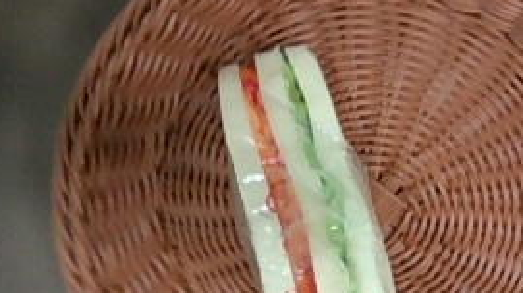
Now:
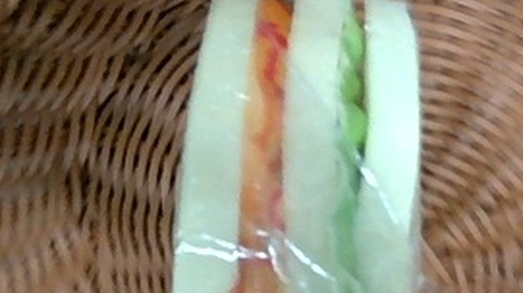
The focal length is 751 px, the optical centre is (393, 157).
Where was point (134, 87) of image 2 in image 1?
[176, 149]
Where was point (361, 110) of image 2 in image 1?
[303, 102]
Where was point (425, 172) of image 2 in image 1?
[372, 145]
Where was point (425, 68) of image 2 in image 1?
[350, 79]
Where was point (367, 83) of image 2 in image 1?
[299, 88]
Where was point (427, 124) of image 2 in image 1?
[363, 114]
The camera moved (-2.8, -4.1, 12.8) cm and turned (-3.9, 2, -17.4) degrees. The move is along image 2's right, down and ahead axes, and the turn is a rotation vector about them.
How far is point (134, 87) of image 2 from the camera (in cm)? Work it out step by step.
Match in image 1: (176, 149)
Lens distortion: small
With the camera's turn undone = (176, 149) rotated by (3.9, -2, 17.4) degrees = (167, 28)
Parallax in y = 28 - 87 = -59 px
Pixels from centre = 28 - 157 = -129 px
Depth = (focal length × move down - pixels from centre × move ahead) / parallax = (751 × (-4.1) - (-129) × 12.8) / (-59) = (-3079.1 - (-1651.2)) / (-59) = -1427.9 / (-59) = 24.2 cm
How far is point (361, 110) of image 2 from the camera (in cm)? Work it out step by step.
Match in image 1: (303, 102)
Lens distortion: small
With the camera's turn undone = (303, 102) rotated by (3.9, -2, 17.4) degrees = (304, 22)
Parallax in y = 22 - 110 = -88 px
Pixels from centre = 22 - 157 = -135 px
Depth = (focal length × move down - pixels from centre × move ahead) / parallax = (751 × (-4.1) - (-135) × 12.8) / (-88) = (-3079.1 - (-1728)) / (-88) = -1351.1 / (-88) = 15.4 cm
